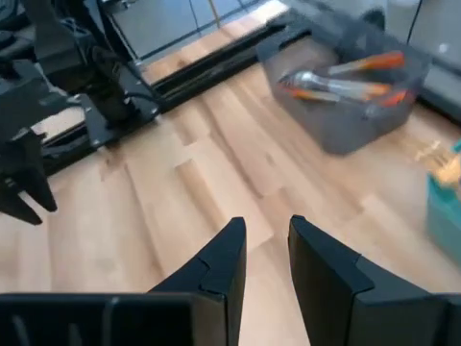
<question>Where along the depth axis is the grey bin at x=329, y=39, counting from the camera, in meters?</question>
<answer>~0.493 meters</answer>
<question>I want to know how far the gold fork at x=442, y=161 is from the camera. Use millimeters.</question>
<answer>~263 millimeters</answer>
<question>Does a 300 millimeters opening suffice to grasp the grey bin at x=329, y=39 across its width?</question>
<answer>yes</answer>
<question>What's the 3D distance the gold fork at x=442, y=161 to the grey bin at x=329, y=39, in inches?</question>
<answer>~12.2 inches</answer>
